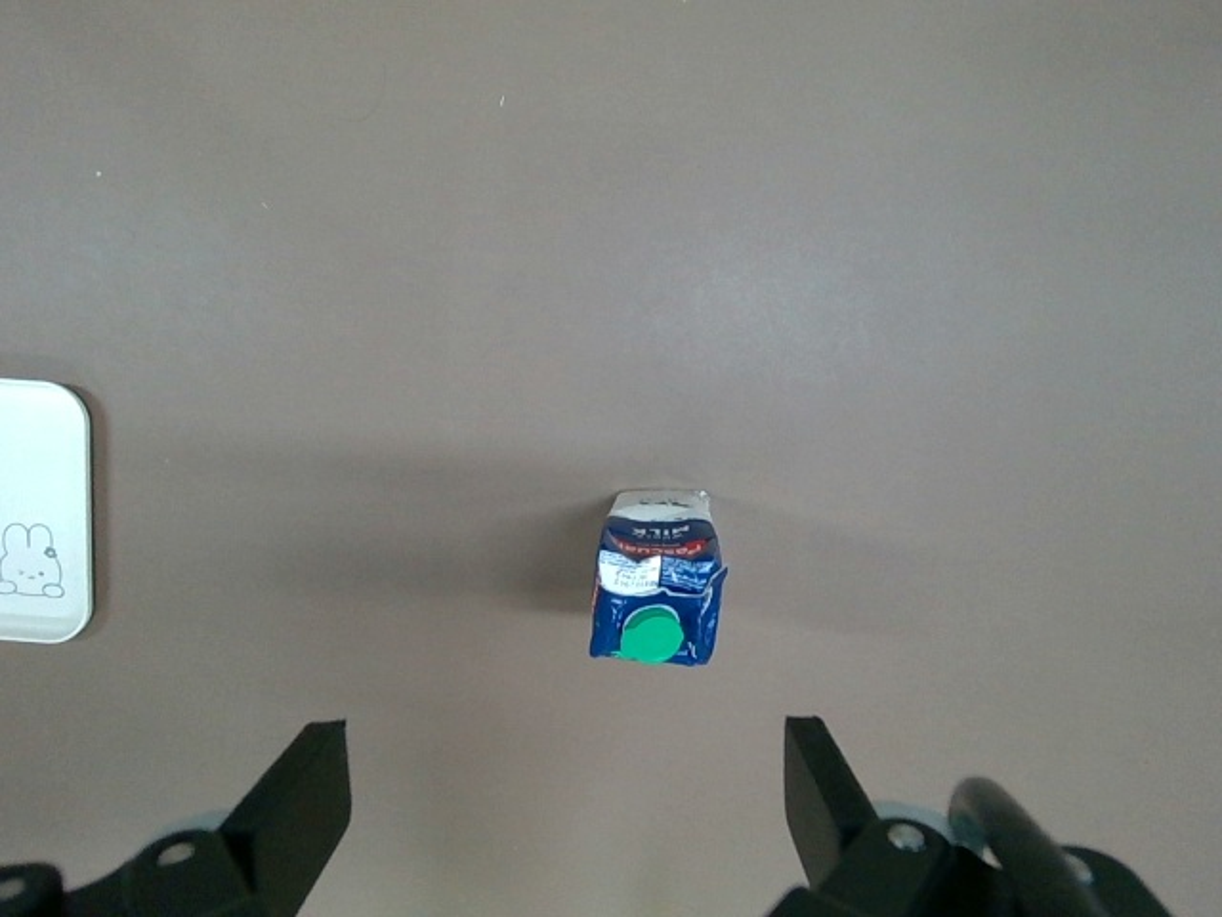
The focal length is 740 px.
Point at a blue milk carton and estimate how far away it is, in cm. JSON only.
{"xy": [659, 581], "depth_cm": 39.5}
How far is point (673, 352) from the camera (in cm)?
57.8
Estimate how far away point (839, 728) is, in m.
0.612
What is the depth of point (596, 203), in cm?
56.6
